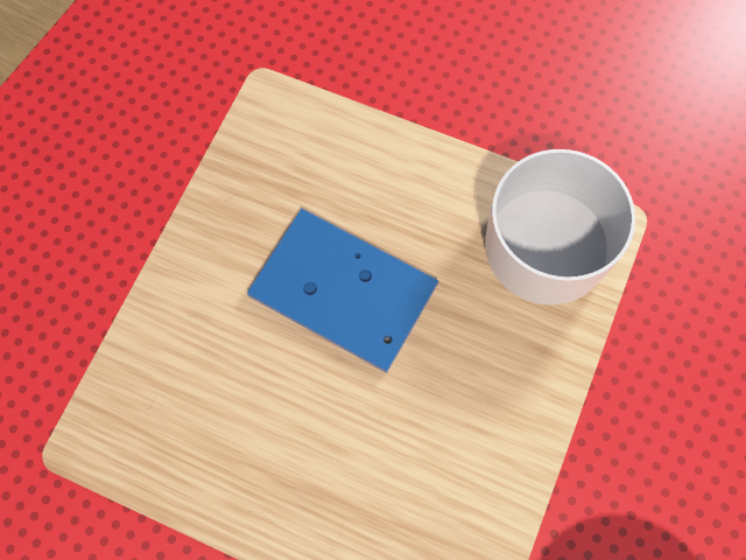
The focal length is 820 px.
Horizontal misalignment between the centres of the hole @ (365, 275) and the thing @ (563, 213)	15 cm
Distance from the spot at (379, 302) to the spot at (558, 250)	15 cm
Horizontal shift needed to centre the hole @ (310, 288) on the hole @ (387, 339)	7 cm
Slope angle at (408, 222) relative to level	0°
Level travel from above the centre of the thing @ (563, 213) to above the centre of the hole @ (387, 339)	15 cm
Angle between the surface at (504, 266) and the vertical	2°
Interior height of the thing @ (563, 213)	6 cm
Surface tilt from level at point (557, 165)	89°
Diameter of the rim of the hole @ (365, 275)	1 cm
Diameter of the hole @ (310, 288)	1 cm
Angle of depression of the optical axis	71°
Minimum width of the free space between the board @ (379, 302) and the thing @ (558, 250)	4 cm
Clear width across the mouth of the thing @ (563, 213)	10 cm
